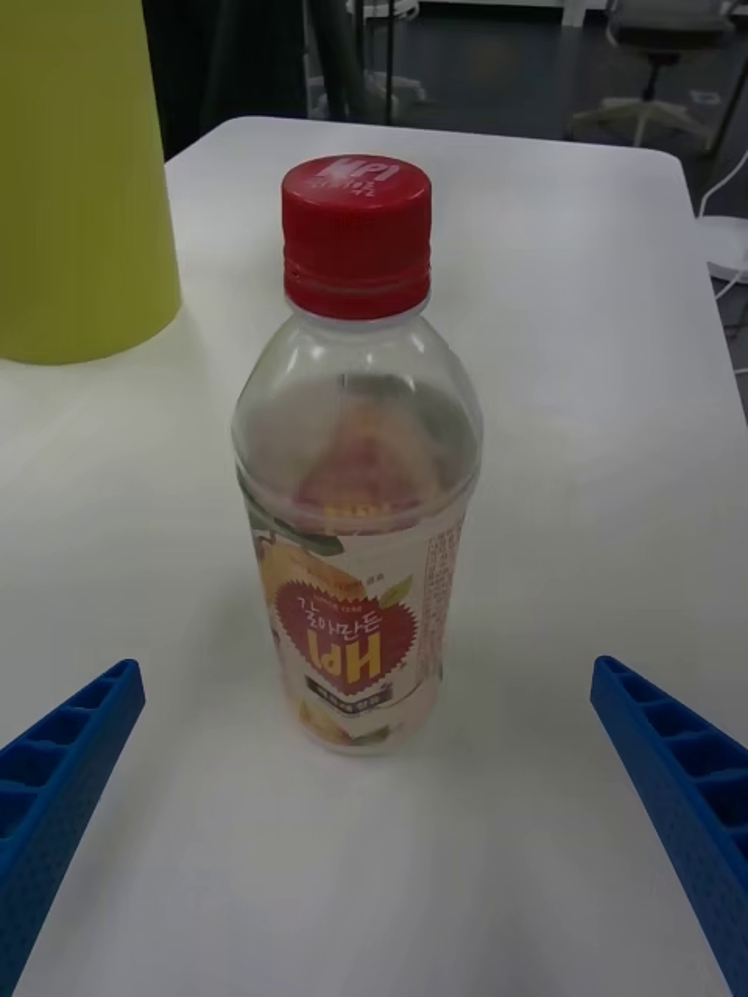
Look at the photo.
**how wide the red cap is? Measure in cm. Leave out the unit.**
2.8

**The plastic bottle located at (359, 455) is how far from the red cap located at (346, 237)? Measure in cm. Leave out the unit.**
4.7

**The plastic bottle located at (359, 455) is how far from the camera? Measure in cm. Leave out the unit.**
14.0

